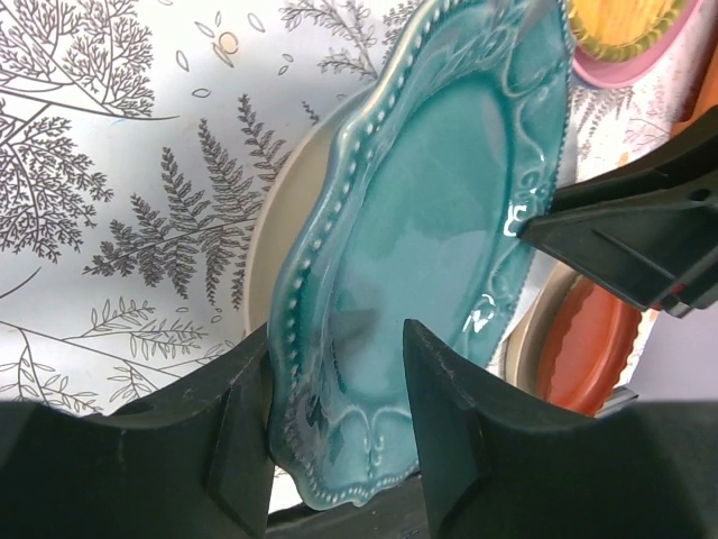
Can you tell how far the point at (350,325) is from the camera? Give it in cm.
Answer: Around 15.3 centimeters.
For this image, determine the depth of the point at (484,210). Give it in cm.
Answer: Around 20.2 centimeters.
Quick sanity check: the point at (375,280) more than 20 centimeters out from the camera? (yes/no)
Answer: No.
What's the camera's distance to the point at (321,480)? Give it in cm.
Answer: Around 13.9 centimeters.
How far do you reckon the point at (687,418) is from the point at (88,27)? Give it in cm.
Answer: Around 17.4 centimeters.
